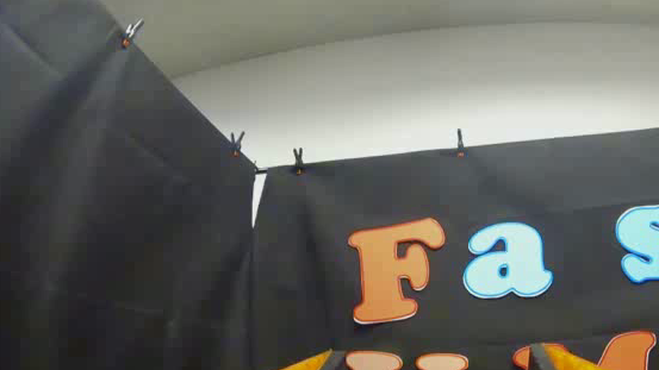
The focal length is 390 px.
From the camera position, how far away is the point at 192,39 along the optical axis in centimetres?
262.4

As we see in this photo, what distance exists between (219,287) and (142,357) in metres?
0.330

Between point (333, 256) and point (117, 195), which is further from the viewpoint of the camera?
point (333, 256)

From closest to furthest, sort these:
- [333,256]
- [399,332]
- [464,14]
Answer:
[399,332] → [333,256] → [464,14]

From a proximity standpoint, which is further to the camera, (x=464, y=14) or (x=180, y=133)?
(x=464, y=14)

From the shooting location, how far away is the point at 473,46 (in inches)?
79.76

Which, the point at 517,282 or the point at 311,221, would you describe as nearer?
the point at 517,282

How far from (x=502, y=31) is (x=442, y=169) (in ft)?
5.373

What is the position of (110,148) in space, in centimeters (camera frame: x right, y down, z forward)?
(-46.2, -8.0, 68.3)

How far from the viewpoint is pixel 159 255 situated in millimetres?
754

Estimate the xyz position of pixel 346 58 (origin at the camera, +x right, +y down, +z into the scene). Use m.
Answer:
(0.077, -0.942, 2.381)

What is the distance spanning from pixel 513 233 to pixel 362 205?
16.56 inches

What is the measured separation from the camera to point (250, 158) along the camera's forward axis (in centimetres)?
131.2

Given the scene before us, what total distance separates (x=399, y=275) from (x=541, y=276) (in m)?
0.345

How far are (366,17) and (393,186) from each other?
1.768 metres

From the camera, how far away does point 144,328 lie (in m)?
0.645

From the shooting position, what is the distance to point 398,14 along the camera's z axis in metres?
2.214

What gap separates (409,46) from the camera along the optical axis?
7.295 ft

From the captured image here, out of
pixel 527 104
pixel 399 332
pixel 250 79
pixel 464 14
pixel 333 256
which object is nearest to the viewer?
pixel 399 332

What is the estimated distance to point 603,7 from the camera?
1686mm

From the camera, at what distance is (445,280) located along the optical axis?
2.766ft

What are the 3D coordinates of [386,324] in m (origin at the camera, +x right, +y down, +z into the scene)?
(0.122, 0.384, 0.855)

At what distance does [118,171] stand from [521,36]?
7.387 feet
